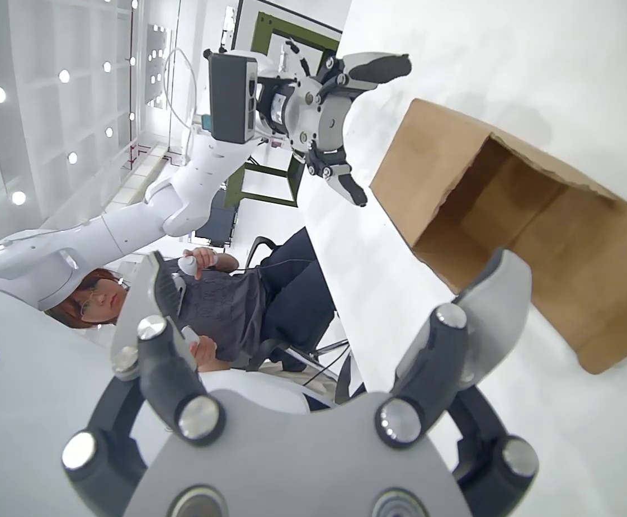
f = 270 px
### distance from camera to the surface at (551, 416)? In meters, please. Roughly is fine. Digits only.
0.16

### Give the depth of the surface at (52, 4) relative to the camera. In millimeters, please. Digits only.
3067

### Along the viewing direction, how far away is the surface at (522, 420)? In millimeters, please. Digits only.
180

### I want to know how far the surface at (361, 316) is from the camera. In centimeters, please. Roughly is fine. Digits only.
39

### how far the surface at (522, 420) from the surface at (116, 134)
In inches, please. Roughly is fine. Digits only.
296

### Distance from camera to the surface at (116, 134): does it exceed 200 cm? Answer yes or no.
yes

